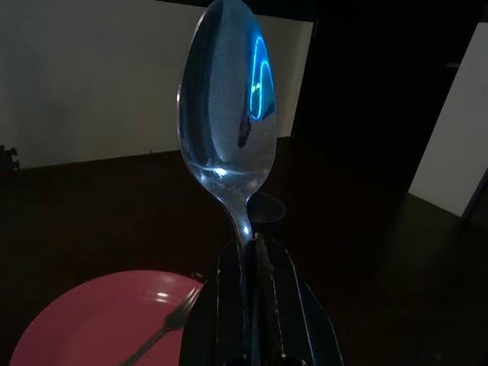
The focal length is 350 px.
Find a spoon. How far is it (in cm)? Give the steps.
Position in the image: (227, 92)
Endpoints: (178, 129), (272, 129)
Apparent size = 272 - 178 = 94 px
True size ≈ 3.4 cm
Depth = focal length · true size / apparent size = 350 · 3.4 / 94 = 12.7 cm
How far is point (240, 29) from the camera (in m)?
0.12
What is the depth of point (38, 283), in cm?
38.7
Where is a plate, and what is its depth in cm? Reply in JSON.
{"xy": [98, 323], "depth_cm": 33.8}
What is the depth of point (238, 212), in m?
0.12
